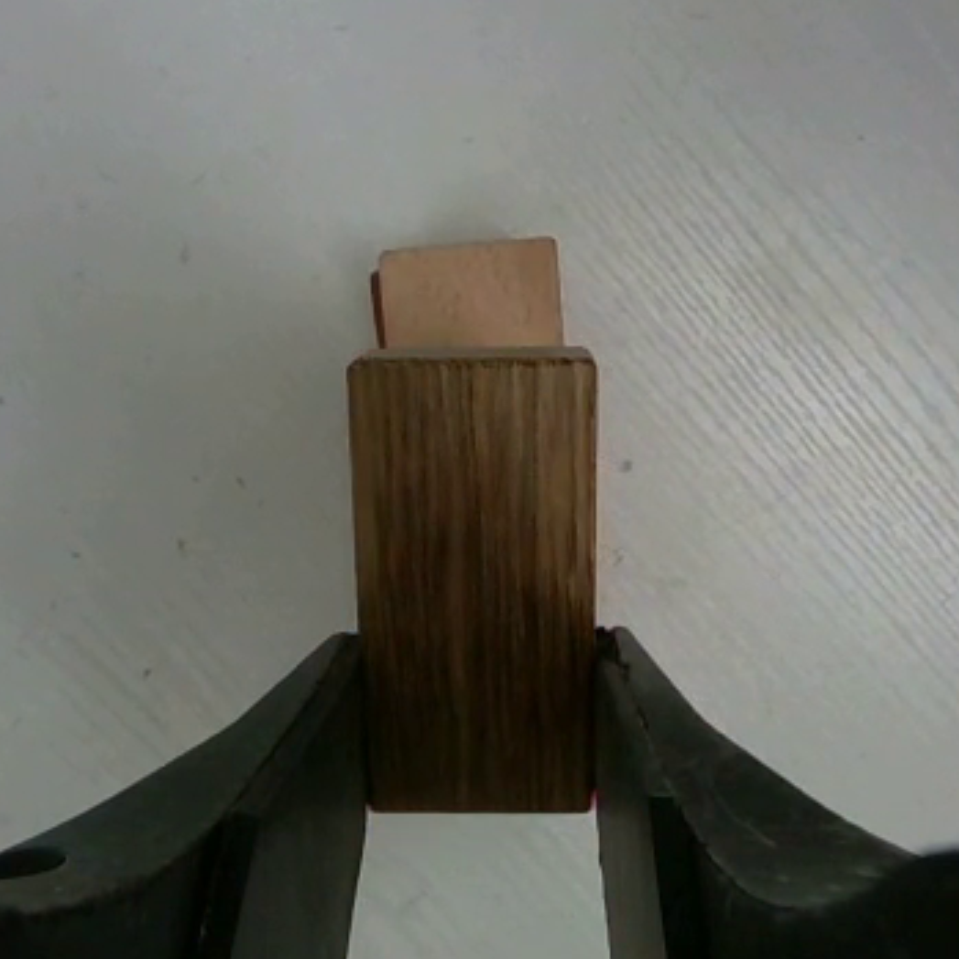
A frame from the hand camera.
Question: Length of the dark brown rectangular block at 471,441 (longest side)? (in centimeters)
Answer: I'd guess 6 cm.

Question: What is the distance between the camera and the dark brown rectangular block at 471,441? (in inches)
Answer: Roughly 5 in.

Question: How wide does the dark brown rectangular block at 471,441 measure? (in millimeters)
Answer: It measures about 29 mm.

